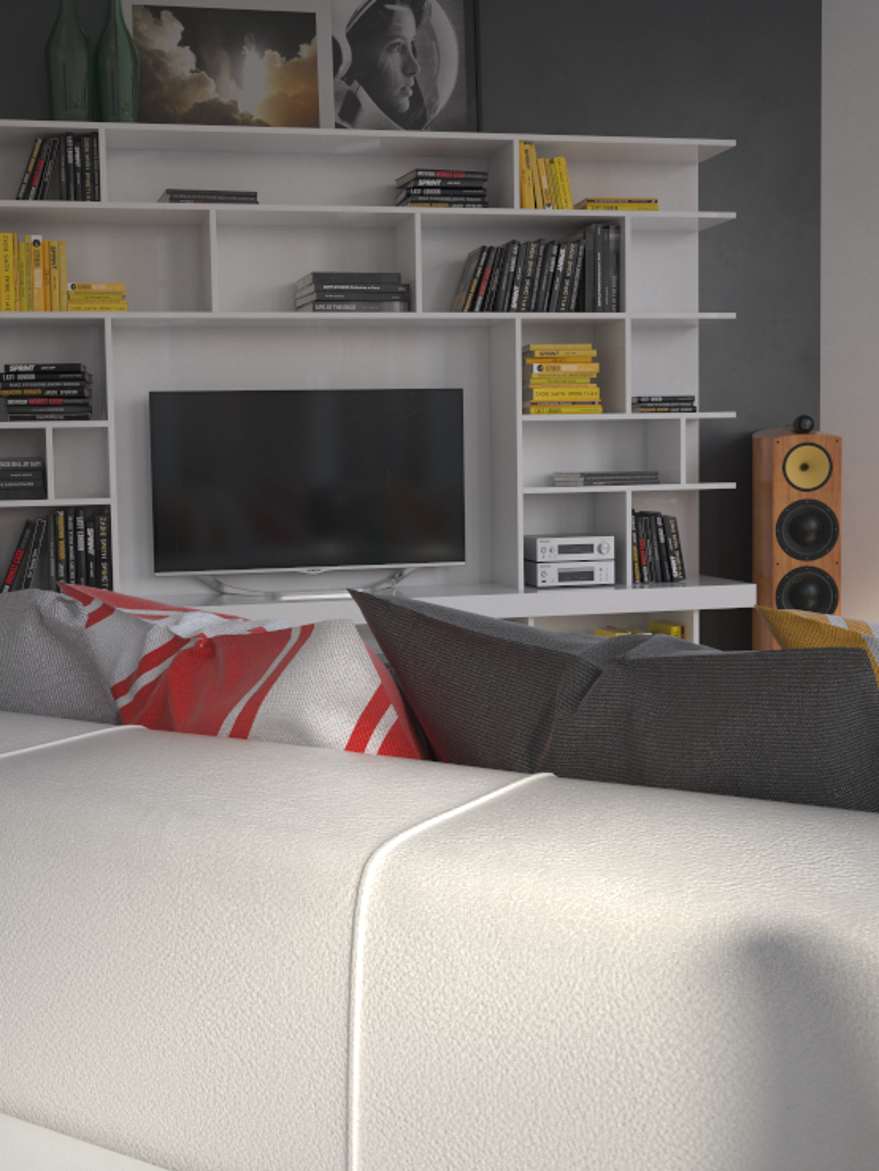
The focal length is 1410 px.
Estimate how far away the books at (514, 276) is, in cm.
494.3
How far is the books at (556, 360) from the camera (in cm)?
504.1
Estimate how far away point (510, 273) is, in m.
4.905
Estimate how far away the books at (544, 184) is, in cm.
490.5
